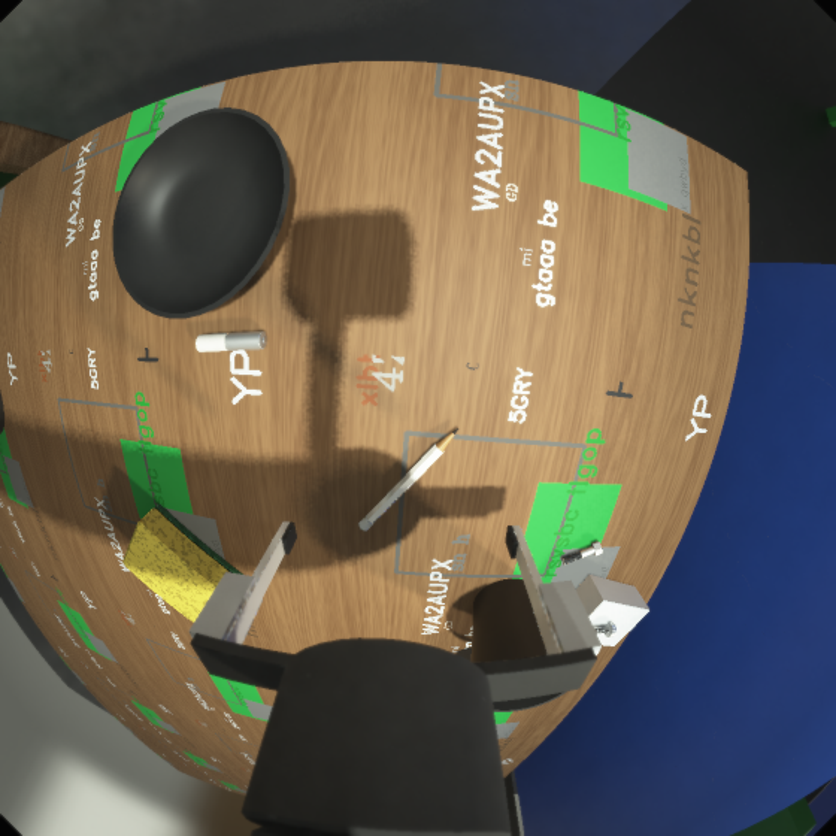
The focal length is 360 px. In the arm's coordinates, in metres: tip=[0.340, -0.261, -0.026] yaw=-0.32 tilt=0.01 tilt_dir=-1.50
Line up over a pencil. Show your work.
Pencil: pixel (406, 482)
Going straight down, the gripper lands at: (402, 493)
Gap right in the picture ≈ 0.003 m
Gap up in the picture ≈ 0.008 m
Picture right, in the arm's axes = (cos(yaw), sin(yaw)) = (cos(-0.32), sin(-0.32)) = (0.949, -0.315)
Picture up, in the arm's axes = (-sin(yaw), cos(yaw)) = (0.315, 0.949)
Move = gap right · picture right + gap up · picture up = 0.003 · (0.949, -0.315) + 0.008 · (0.315, 0.949) = (0.005, 0.007) m
Target = tip + move = (0.340, -0.261) + (0.005, 0.007) = (0.345, -0.254) m
Distance to move = √(0.005² + 0.007²) = 0.009 m
Already lined up (within 0.02 m)? 0.009 < 0.02, so yes
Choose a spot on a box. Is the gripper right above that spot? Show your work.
Box: pixel (611, 606)
Going straight down, the gripper lands at: (402, 493)
Gap right in the picture ≈ 0.155 m
Gap up in the picture ≈ -0.092 m
Picture right, in the arm's axes = (cos(yaw), sin(yaw)) = (cos(-0.32), sin(-0.32)) = (0.949, -0.315)
Picture up, in the arm's axes = (-sin(yaw), cos(yaw)) = (0.315, 0.949)
Move = gap right · picture right + gap up · picture up = 0.155 · (0.949, -0.315) + (-0.092) · (0.315, 0.949) = (0.118, -0.136) m
Target = tip + move = (0.340, -0.261) + (0.118, -0.136) = (0.458, -0.397) m
Distance to move = √(0.118² + (-0.136)²) = 0.180 m
Lined up (within 0.02 m)? 0.180 ≥ 0.02, so no
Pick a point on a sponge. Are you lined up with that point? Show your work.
Sponge: pixel (175, 562)
Going straight down, the gripper lands at: (402, 493)
Gap right in the picture ≈ -0.170 m
Gap up in the picture ≈ -0.056 m
Picture right, in the arm's axes = (cos(yaw), sin(yaw)) = (cos(-0.32), sin(-0.32)) = (0.949, -0.315)
Picture up, in the arm's axes = (-sin(yaw), cos(yaw)) = (0.315, 0.949)
Move = gap right · picture right + gap up · picture up = -0.170 · (0.949, -0.315) + (-0.056) · (0.315, 0.949) = (-0.179, 0.000) m
Target = tip + move = (0.340, -0.261) + (-0.179, 0.000) = (0.161, -0.261) m
Distance to move = √((-0.179)² + 0.000²) = 0.179 m
Lined up (within 0.02 m)? 0.179 ≥ 0.02, so no
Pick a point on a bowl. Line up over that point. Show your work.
Bowl: pixel (200, 212)
Going straight down, the gripper lands at: (402, 493)
Gap right in the picture ≈ -0.120 m
Gap up in the picture ≈ 0.175 m
Picture right, in the arm's axes = (cos(yaw), sin(yaw)) = (cos(-0.32), sin(-0.32)) = (0.949, -0.315)
Picture up, in the arm's axes = (-sin(yaw), cos(yaw)) = (0.315, 0.949)
Move = gap right · picture right + gap up · picture up = -0.120 · (0.949, -0.315) + 0.175 · (0.315, 0.949) = (-0.059, 0.204) m
Target = tip + move = (0.340, -0.261) + (-0.059, 0.204) = (0.281, -0.057) m
Distance to move = √((-0.059)² + 0.204²) = 0.212 m
Already lined up (within 0.02 m)? 0.212 ≥ 0.02, so no
